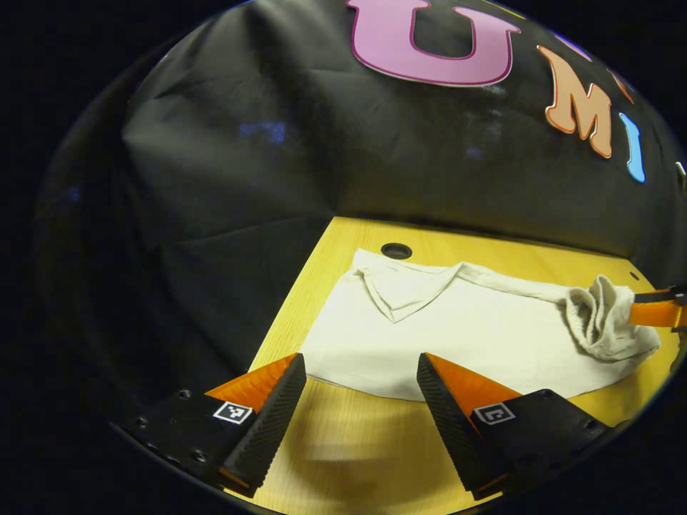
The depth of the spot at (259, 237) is 140 millimetres.
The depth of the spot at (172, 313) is 171 millimetres.
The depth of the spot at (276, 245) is 143 millimetres.
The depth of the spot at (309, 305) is 79 millimetres.
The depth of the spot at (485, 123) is 74 millimetres.
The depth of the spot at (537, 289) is 77 millimetres.
